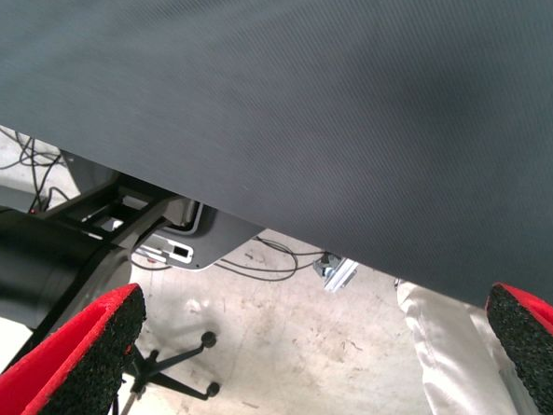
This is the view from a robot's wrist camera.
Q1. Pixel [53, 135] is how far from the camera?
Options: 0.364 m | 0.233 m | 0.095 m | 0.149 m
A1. 0.149 m

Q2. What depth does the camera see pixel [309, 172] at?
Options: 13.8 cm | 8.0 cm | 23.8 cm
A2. 13.8 cm

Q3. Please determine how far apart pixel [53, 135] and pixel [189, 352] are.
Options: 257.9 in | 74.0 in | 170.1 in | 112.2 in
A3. 74.0 in

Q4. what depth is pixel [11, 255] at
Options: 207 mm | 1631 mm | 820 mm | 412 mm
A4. 412 mm

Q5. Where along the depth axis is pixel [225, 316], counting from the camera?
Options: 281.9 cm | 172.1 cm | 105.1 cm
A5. 172.1 cm

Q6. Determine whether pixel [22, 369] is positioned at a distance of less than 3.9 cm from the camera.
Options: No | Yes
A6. No

